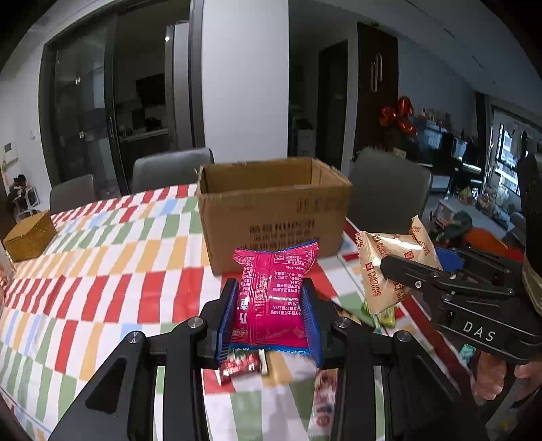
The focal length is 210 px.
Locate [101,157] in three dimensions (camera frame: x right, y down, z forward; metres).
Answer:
(-1.412, -0.622, 1.260)

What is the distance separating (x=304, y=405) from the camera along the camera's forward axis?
0.17 meters

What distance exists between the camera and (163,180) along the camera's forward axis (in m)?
0.76

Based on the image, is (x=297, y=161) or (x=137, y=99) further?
(x=137, y=99)

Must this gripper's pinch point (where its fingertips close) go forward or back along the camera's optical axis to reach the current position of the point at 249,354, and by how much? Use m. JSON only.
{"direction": "forward", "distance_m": 0.083}

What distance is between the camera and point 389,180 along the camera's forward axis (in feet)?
2.25

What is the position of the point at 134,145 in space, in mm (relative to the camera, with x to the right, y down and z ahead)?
(-2243, -1441, 2767)

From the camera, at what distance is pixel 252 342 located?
10.1cm

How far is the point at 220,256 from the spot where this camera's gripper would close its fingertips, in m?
0.20

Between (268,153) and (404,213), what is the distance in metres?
1.08

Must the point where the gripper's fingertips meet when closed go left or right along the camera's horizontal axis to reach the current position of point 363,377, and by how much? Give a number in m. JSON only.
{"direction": "right", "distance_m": 0.029}

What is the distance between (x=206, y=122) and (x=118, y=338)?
136.6 centimetres

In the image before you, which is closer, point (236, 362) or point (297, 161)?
point (236, 362)

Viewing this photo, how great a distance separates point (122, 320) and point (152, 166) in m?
0.69

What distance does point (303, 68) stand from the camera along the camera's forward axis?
9.994ft

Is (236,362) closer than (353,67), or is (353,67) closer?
(236,362)

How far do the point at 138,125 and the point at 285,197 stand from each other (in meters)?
3.85

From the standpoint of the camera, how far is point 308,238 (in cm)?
33.9

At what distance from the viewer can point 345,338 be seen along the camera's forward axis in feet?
0.22

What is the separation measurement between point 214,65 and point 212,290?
1.40m

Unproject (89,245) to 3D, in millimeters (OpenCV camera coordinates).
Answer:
(-476, 38, 403)

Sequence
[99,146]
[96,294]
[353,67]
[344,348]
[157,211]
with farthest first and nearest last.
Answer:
[353,67] → [99,146] → [157,211] → [96,294] → [344,348]

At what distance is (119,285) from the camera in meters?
0.31

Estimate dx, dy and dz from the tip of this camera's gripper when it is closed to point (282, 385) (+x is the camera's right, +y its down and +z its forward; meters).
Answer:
(0.016, 0.144, 0.063)

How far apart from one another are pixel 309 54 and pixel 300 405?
4268mm

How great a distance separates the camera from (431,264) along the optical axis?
128 mm

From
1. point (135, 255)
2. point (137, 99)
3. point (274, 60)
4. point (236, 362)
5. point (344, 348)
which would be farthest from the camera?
point (137, 99)
